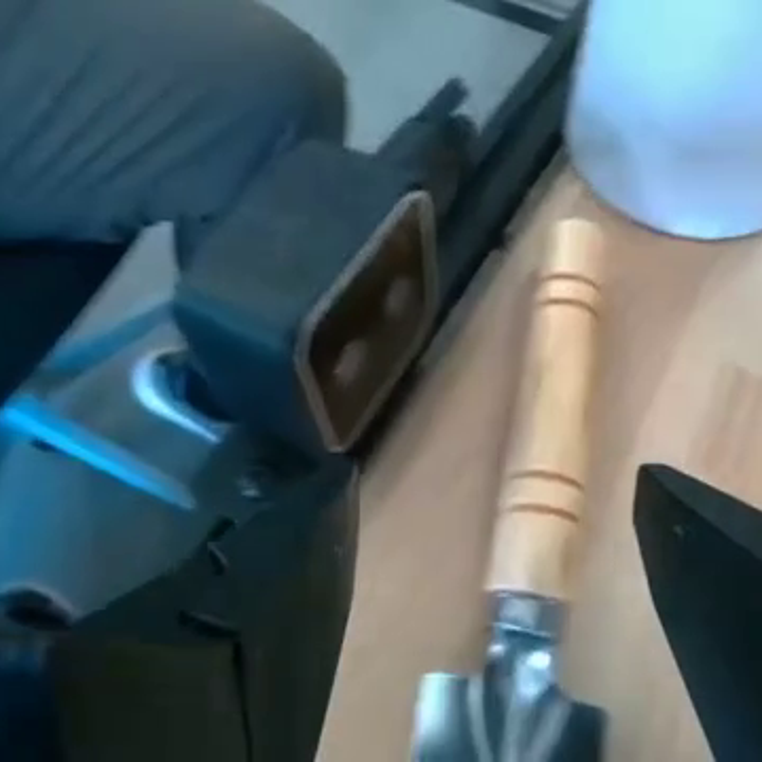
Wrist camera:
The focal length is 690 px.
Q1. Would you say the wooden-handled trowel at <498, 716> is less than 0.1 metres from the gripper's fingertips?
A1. Yes.

